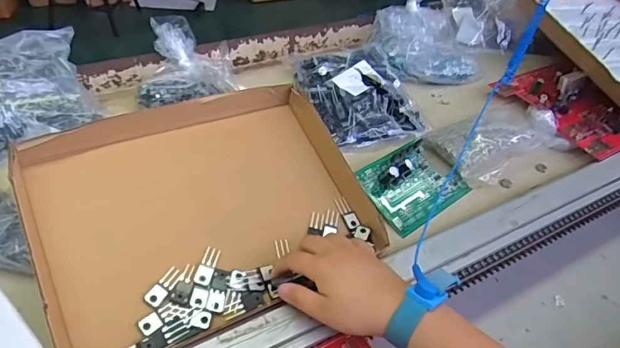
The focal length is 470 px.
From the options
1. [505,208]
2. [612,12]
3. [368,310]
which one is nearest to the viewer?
[368,310]

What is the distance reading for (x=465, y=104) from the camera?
0.743 meters

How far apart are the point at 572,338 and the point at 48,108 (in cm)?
69.8

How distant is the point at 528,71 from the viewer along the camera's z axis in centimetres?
84.7

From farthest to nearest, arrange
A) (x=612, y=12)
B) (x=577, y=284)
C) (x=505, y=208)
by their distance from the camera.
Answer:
(x=612, y=12) → (x=577, y=284) → (x=505, y=208)

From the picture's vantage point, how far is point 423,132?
0.658 m

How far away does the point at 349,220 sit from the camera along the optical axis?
20.37 inches

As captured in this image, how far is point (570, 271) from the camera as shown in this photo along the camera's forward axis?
0.625m

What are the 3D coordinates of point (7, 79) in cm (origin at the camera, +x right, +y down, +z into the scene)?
(-34.9, -10.9, 53.9)

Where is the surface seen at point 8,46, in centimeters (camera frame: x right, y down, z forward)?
(-36.9, -15.6, 57.1)

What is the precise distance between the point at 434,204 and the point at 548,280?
0.636ft

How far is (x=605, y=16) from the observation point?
80.3 centimetres

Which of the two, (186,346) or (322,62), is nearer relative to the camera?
(186,346)

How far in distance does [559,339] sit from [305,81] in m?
0.480

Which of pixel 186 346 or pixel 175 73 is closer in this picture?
pixel 186 346

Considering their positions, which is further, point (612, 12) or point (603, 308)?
point (612, 12)

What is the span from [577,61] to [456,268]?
46.4cm

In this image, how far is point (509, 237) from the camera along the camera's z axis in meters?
0.534

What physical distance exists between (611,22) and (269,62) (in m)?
0.588

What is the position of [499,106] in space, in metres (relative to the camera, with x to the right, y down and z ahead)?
(0.288, -0.102, 0.710)

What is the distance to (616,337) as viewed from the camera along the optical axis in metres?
0.567

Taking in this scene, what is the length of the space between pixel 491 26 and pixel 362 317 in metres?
0.689

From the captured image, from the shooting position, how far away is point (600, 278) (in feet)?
2.082
